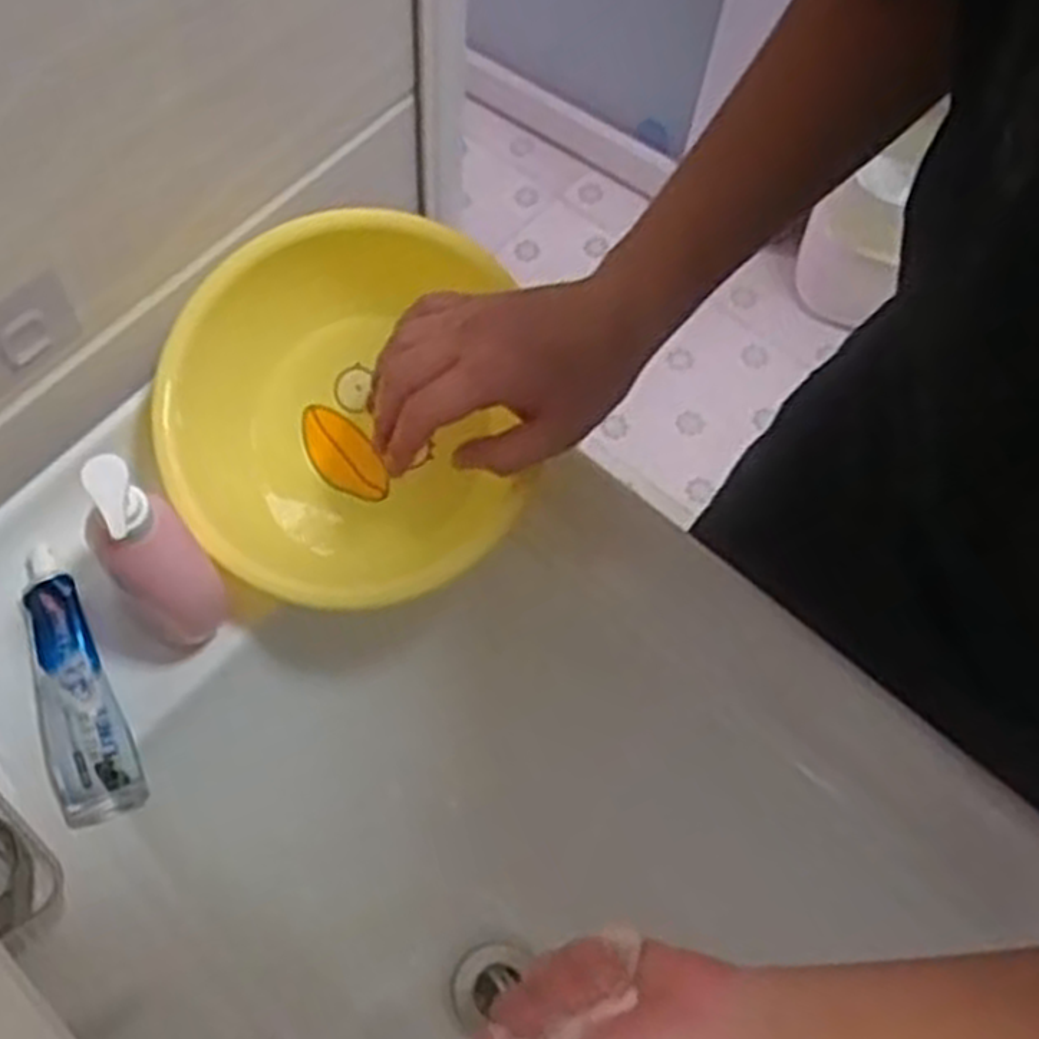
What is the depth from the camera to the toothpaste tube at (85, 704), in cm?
68.7
